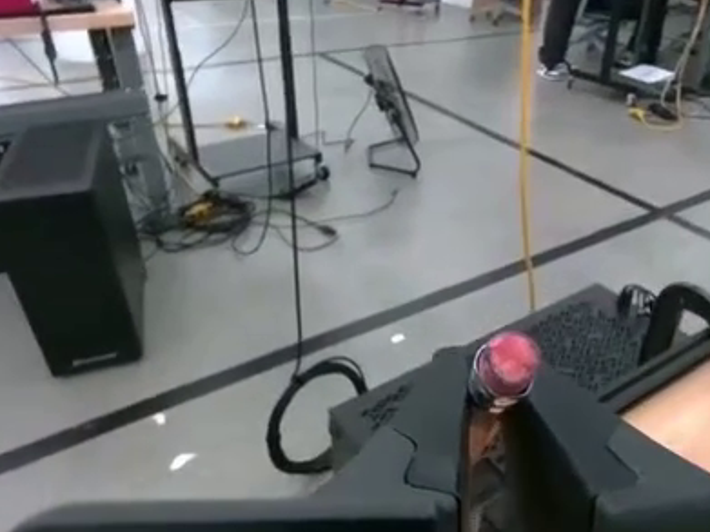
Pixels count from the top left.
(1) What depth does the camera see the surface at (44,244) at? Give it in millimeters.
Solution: The camera is 1564 millimeters from the surface at (44,244).
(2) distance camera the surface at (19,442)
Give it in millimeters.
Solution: About 1578 millimeters.
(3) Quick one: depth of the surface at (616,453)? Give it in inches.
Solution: The depth is 2.5 inches.
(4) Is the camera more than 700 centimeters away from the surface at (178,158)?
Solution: no
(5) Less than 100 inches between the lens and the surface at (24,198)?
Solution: yes
